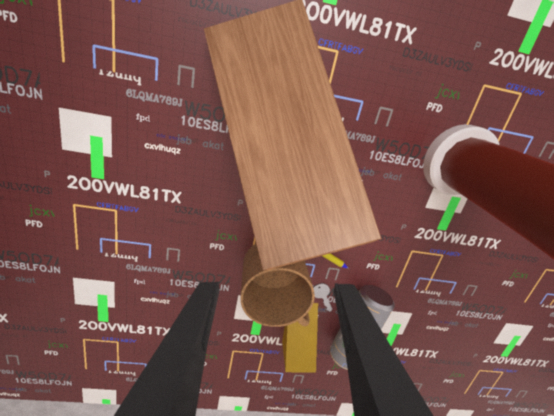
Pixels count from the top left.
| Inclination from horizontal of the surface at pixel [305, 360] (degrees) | 34° |
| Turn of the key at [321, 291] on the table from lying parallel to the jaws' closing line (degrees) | 76° |
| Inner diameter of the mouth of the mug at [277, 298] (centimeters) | 8.7 cm |
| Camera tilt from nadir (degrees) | 25° |
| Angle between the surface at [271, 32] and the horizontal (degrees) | 37° |
